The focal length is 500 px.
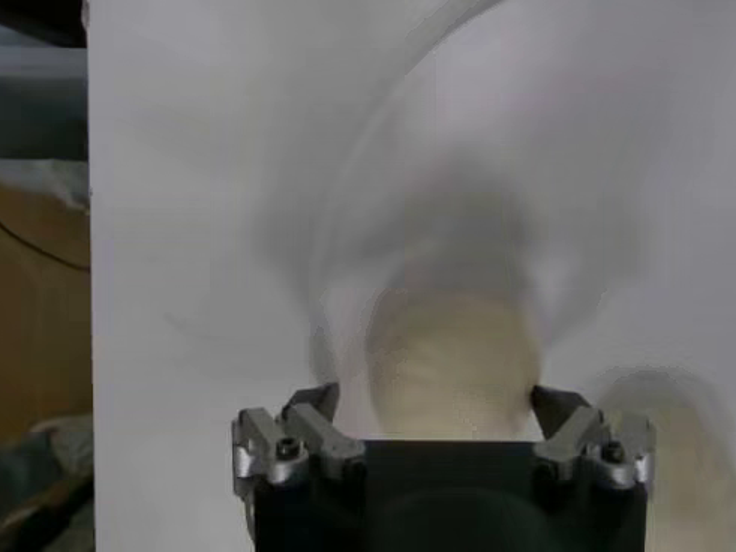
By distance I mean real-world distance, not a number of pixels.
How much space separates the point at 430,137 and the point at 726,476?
8.65 inches

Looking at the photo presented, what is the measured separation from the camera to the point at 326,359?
0.825ft

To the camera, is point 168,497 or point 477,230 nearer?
point 477,230

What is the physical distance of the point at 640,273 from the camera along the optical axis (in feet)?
0.79

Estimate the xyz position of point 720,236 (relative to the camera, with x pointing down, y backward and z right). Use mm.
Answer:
(-20, -235, 178)

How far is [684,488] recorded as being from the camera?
224 millimetres

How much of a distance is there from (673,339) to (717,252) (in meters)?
0.05

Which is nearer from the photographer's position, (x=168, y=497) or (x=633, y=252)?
(x=633, y=252)

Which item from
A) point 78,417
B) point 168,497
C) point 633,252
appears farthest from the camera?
point 78,417

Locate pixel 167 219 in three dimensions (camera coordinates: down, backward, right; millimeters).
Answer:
(-28, -261, -101)

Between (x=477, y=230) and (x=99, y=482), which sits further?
(x=99, y=482)

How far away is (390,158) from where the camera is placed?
234 mm

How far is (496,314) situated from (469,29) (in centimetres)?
13.3

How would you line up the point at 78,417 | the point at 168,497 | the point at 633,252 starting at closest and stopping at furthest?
1. the point at 633,252
2. the point at 168,497
3. the point at 78,417

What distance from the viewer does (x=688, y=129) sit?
0.23m

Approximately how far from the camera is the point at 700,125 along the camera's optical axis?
0.23 m

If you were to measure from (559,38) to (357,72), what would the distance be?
0.10 metres

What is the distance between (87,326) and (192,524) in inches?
34.19

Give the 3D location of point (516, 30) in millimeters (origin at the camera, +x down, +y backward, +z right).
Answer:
(-113, -225, 69)

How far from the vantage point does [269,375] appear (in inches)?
10.25

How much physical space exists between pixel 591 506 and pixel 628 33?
21.0 cm

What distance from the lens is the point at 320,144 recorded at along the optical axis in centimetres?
25.4

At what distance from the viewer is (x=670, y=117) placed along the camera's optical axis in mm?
232
